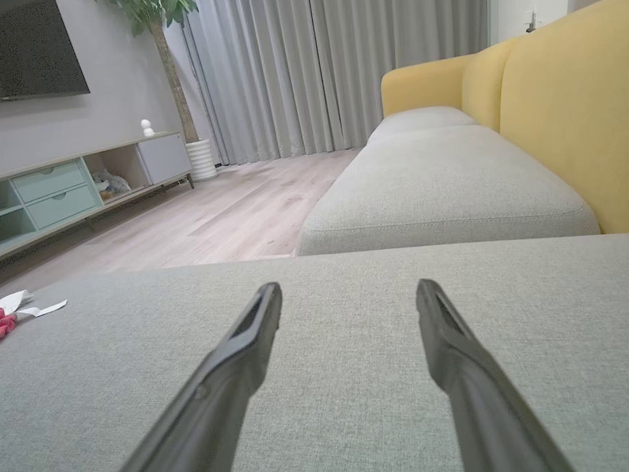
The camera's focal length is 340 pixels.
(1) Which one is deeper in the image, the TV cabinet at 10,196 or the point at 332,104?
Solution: point at 332,104
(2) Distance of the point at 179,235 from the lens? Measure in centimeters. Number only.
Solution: 196.9
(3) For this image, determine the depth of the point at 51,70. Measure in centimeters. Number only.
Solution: 237.4
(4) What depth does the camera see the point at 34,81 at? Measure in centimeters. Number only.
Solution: 226.6
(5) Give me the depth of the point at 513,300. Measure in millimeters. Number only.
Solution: 286
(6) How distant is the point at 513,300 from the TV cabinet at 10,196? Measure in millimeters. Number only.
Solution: 2412
